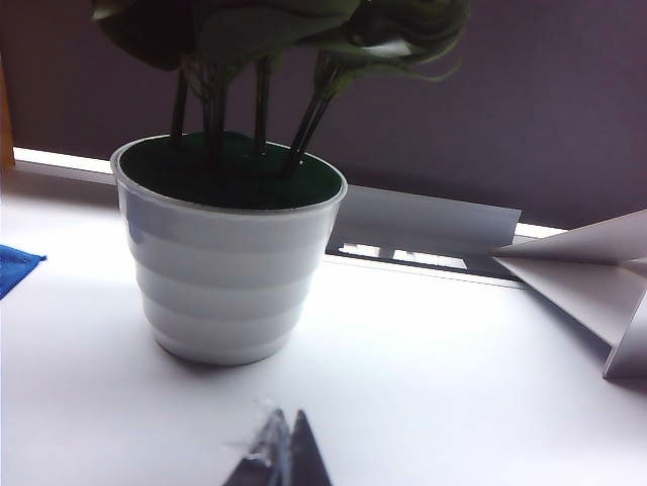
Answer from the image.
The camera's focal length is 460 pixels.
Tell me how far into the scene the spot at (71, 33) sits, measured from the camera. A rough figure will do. 555 millimetres
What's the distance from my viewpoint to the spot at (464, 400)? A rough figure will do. 345 millimetres
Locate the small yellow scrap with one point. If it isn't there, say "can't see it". can't see it
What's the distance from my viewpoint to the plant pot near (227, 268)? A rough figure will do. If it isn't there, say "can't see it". 286 millimetres
